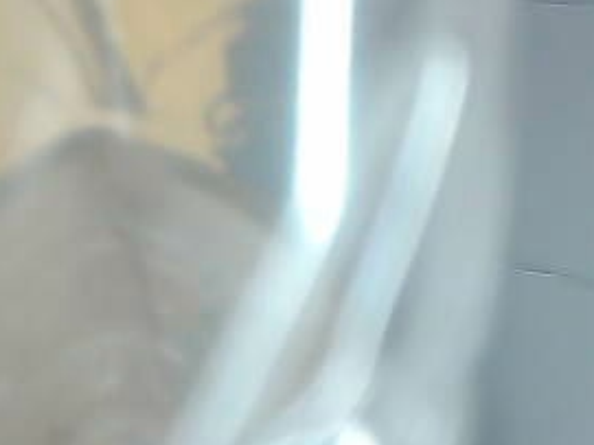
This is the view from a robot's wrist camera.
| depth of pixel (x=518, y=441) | 1.76 m |
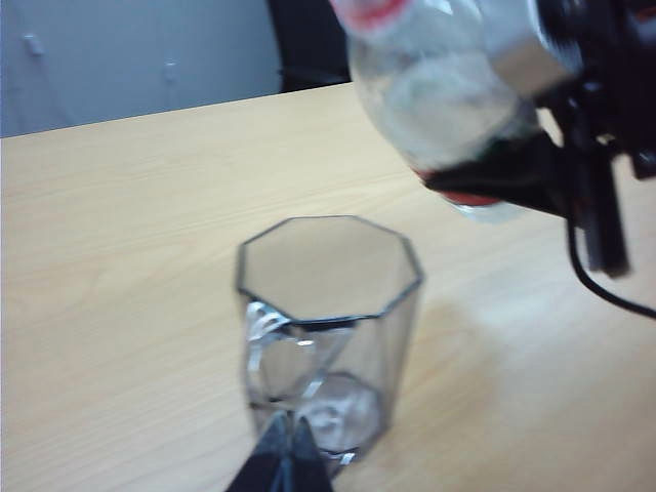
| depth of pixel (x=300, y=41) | 1.59 m |
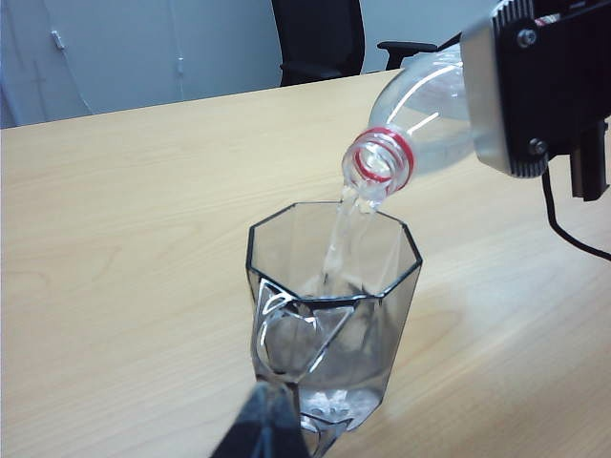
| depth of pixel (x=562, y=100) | 0.19 m |
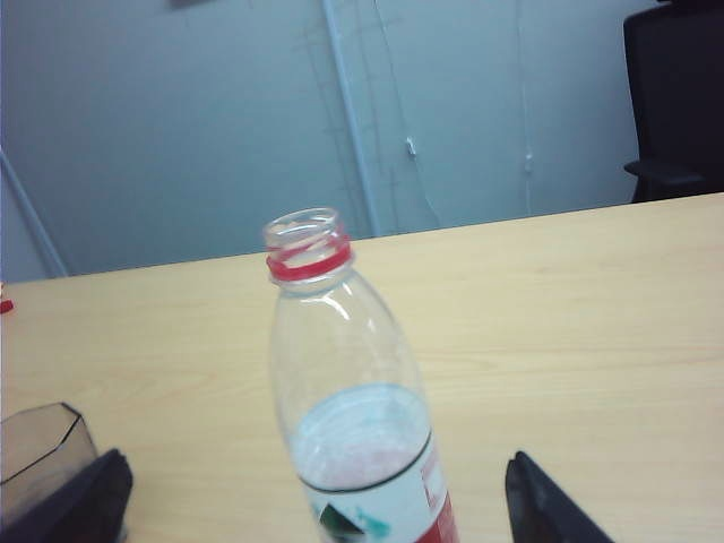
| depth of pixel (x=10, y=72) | 2.12 m |
